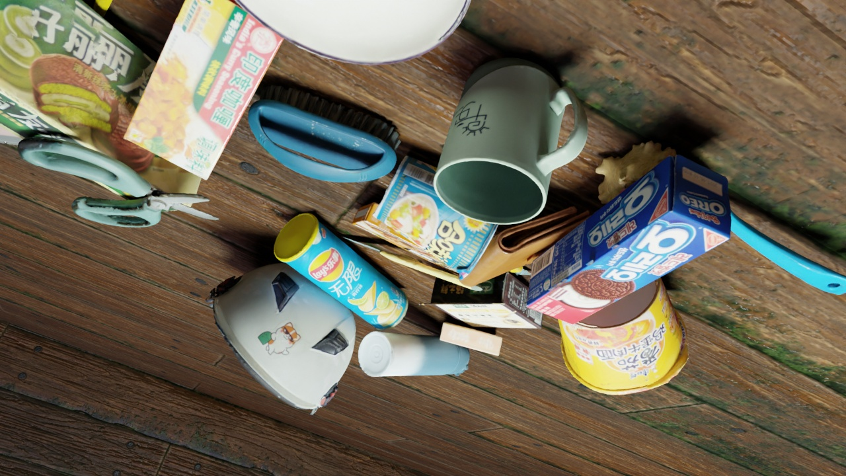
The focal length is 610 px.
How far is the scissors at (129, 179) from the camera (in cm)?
54.6
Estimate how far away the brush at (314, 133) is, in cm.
56.5
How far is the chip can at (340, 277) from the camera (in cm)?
83.3
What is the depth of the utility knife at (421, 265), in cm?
76.5
